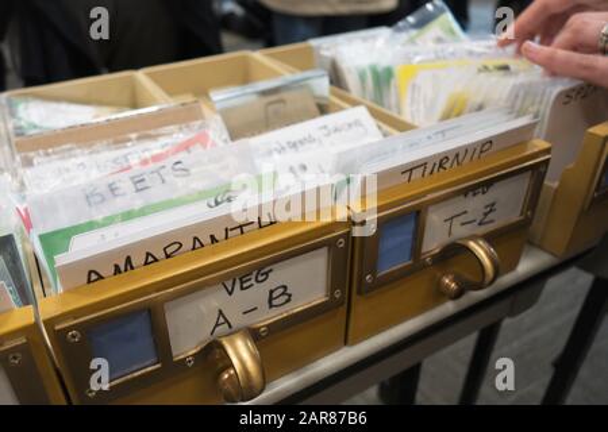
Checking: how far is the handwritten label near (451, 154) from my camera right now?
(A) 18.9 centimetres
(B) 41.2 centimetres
B
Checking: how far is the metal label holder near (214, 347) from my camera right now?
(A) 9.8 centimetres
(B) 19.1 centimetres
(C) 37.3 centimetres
C
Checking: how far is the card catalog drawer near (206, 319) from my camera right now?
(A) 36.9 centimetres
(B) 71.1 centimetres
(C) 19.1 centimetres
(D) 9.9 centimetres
A
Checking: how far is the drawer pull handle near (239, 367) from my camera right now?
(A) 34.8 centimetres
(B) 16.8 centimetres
A
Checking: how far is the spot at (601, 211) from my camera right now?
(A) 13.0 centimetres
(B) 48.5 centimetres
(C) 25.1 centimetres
B
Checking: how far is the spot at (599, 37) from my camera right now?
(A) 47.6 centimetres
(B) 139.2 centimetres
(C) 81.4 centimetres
A
